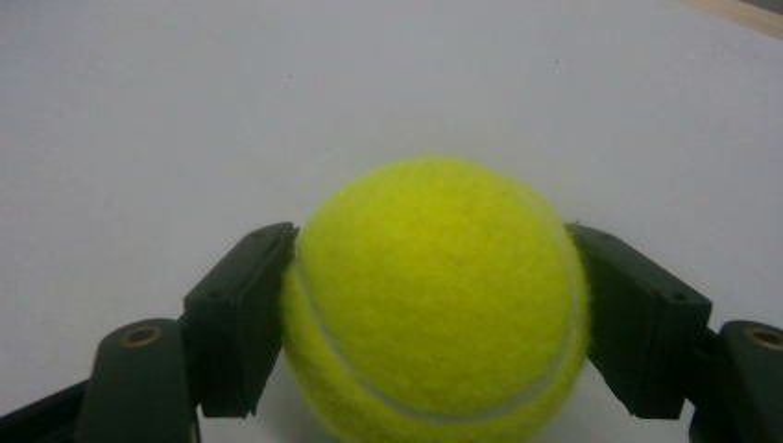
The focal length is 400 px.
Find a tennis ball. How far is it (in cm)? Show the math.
Pixel: (433, 301)
Edges: (281, 299), (586, 299)
Size in pixels = 586 − 281 = 305 px
Real size ≈ 6.7 cm
Distance from the camera = focal length × real size / size in pixels = 400 × 6.7 / 305 = 8.8 cm
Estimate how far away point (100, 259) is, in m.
0.14
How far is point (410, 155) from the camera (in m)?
0.17
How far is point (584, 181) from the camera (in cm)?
16.8
